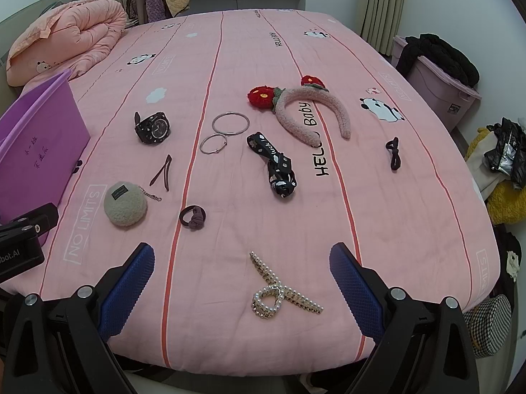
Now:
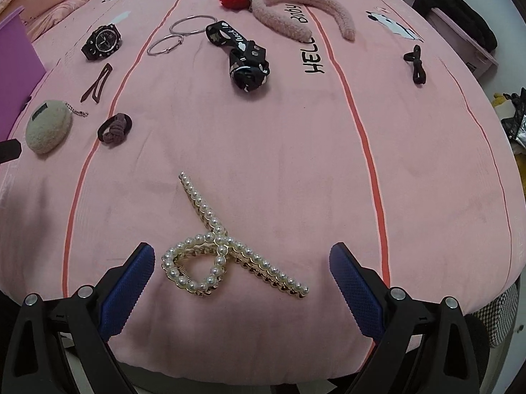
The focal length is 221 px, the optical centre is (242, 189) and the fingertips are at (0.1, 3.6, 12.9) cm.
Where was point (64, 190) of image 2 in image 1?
[158, 258]
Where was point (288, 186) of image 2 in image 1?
[309, 255]
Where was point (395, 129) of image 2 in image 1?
[373, 212]
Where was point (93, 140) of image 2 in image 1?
[174, 222]
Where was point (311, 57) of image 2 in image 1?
[319, 160]
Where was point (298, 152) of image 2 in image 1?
[314, 236]
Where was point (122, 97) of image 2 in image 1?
[191, 191]
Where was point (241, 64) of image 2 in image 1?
[278, 176]
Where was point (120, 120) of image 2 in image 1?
[199, 213]
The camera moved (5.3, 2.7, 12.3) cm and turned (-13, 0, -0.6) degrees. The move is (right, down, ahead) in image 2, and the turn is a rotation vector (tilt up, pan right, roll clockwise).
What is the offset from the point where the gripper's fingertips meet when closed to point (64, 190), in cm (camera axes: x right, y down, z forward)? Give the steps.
Same point in image 1: (158, 258)
Lens distortion: too large to triangulate
Depth by eye ~ 16.1 cm
Right of the camera ~ -17.2 cm
Down from the camera ~ 0.0 cm
Offset = (right, down, depth) - fingertips = (-17.2, 0.0, 16.1) - (0.1, 3.6, 12.9) = (-17.3, -3.6, 3.2) cm
Between the fingers? no
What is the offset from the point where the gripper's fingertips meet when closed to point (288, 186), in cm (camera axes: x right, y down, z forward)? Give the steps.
Same point in image 1: (309, 255)
Lens distortion: too large to triangulate
Depth by eye ~ 15.3 cm
Right of the camera = (x - centre x) * depth / focal length = (288 - 242) * 15.3 / 221 = 3.2 cm
Down from the camera = (y - centre y) * depth / focal length = (186 - 189) * 15.3 / 221 = -0.2 cm
Offset = (right, down, depth) - fingertips = (3.2, -0.2, 15.3) - (0.1, 3.6, 12.9) = (3.1, -3.8, 2.4) cm
Between the fingers? no
